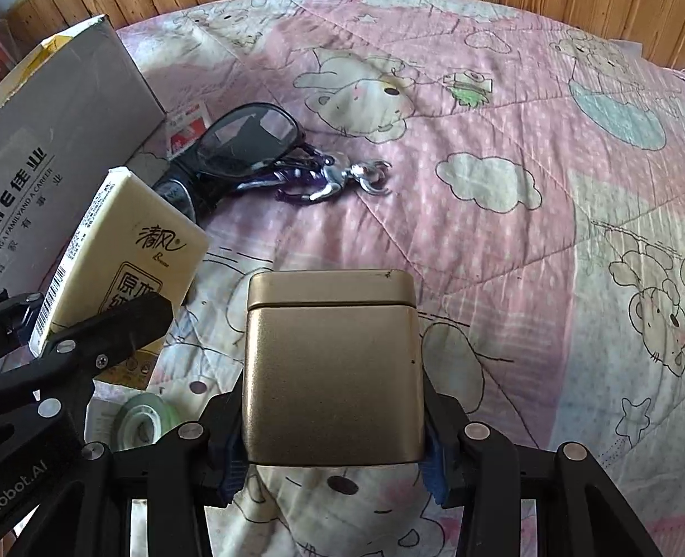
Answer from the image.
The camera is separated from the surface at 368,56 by 26cm.
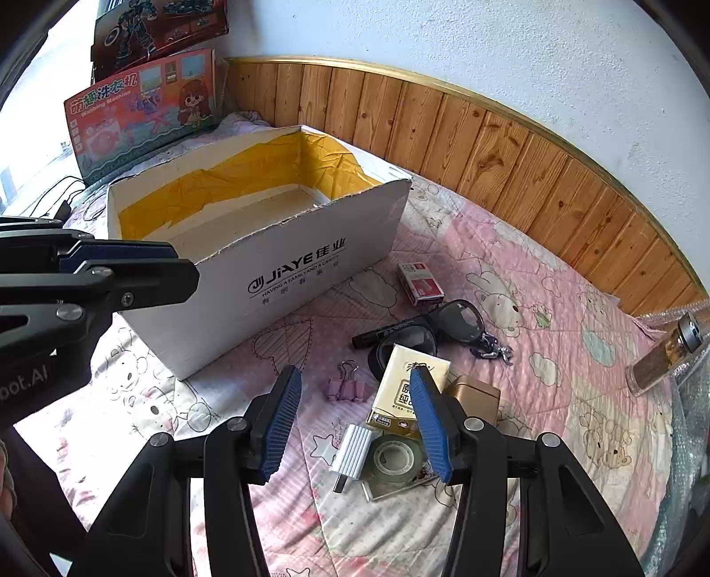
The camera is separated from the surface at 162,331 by 16cm.
